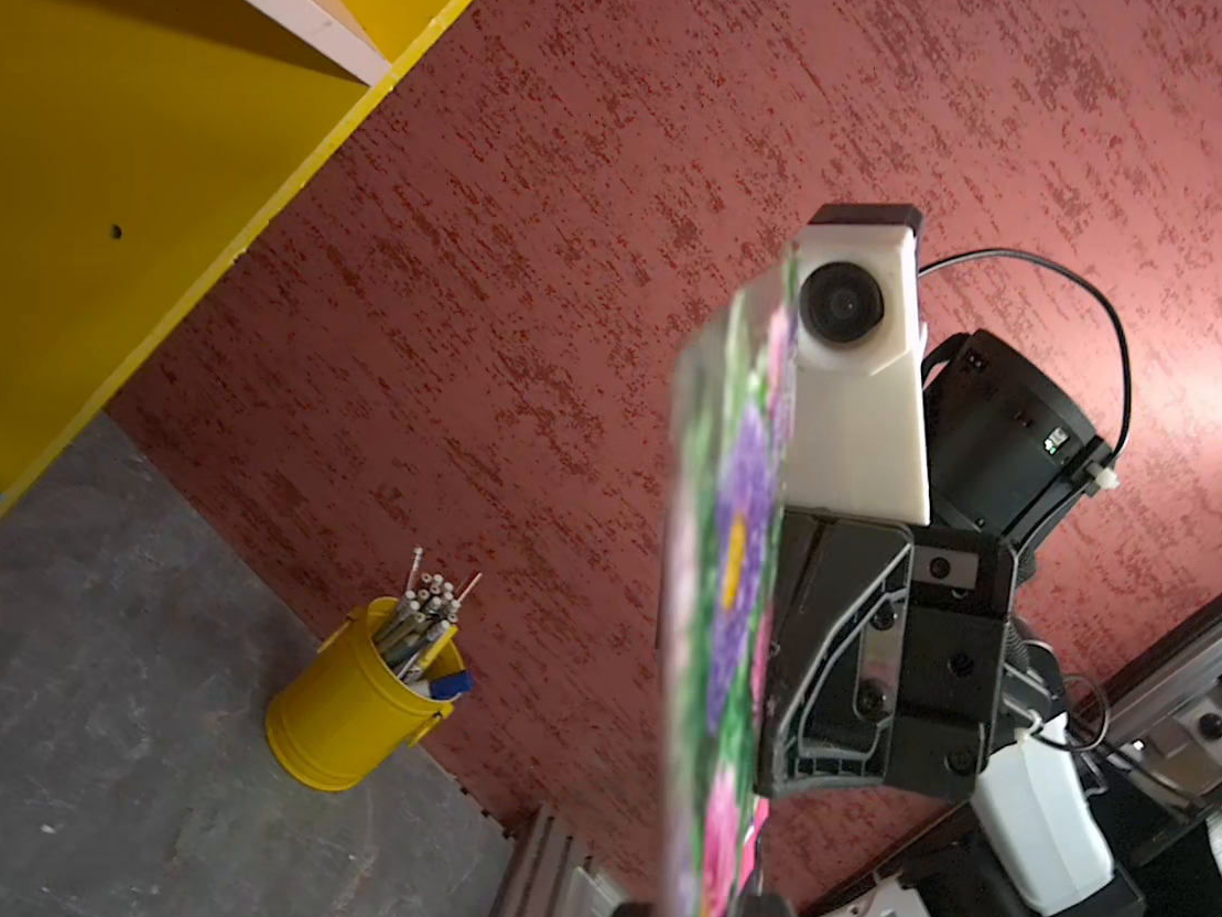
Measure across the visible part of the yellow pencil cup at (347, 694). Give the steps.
Actual span ≈ 8.9 cm
Edges: (318, 652), (388, 754)
Span in the image = √((388 − 318)² + (754 − 652)²) = 124 px
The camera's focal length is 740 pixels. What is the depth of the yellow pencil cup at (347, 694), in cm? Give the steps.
Depth = focal length × actual span / span in the image = 740 × 8.9 / 124 = 53.1 cm
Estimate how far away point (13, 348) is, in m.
0.33
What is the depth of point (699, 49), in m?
0.62
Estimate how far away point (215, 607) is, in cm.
60.0
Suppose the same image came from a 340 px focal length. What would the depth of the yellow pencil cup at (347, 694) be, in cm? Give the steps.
Depth = focal length × actual span / span in the image = 340 × 8.9 / 124 = 24.4 cm
